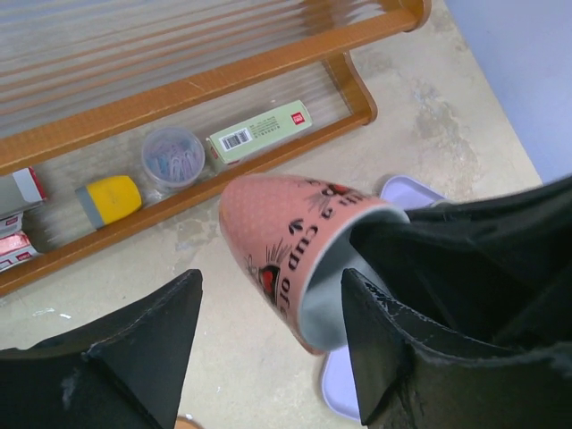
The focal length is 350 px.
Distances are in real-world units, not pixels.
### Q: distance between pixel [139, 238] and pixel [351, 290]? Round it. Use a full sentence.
Taking depth into account, pixel [139, 238] and pixel [351, 290] are 30 cm apart.

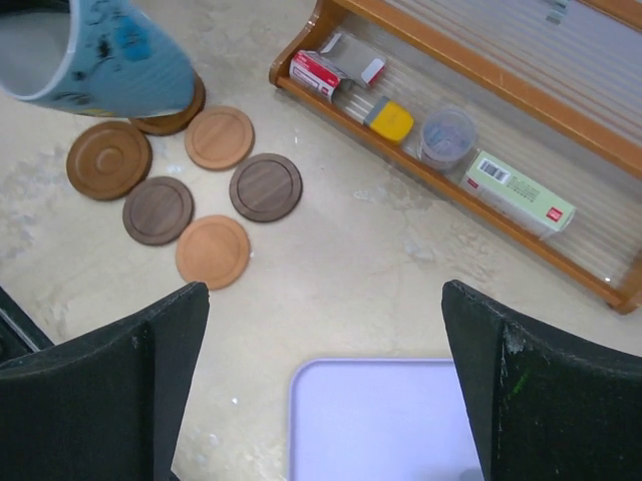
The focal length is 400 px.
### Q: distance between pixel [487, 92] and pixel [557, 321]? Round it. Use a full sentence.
Taking depth into account, pixel [487, 92] and pixel [557, 321] are 29 cm apart.

